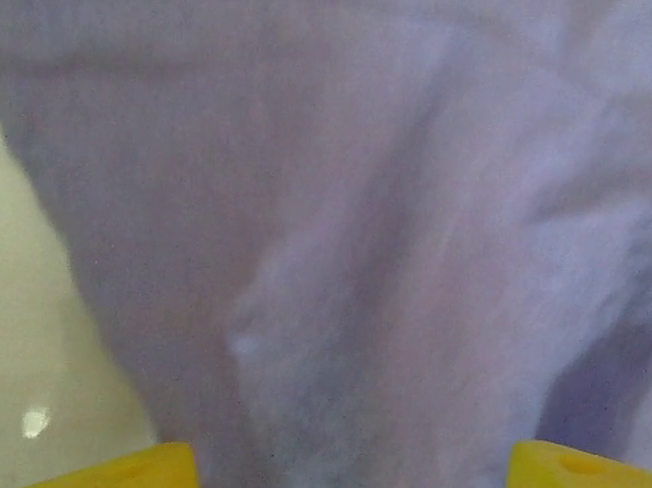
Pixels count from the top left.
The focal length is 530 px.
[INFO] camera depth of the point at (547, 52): 12.8cm
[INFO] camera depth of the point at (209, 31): 10.9cm
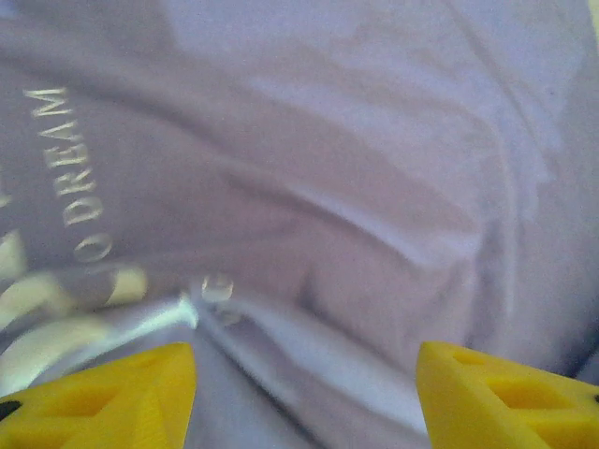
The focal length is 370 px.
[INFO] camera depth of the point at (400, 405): 16.4cm
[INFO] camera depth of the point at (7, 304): 10.1cm
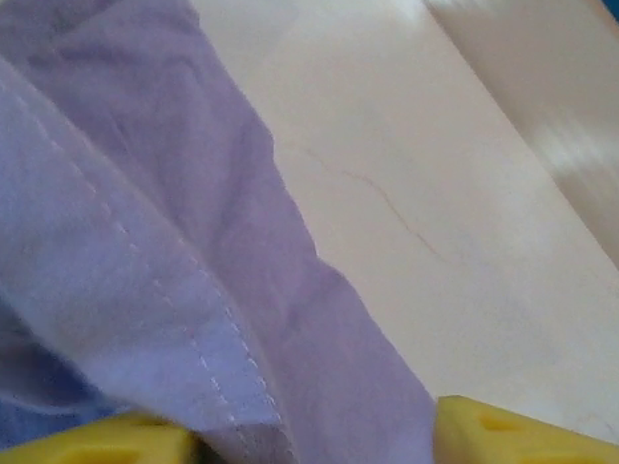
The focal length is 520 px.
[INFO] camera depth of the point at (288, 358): 20.7cm
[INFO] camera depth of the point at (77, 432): 7.5cm
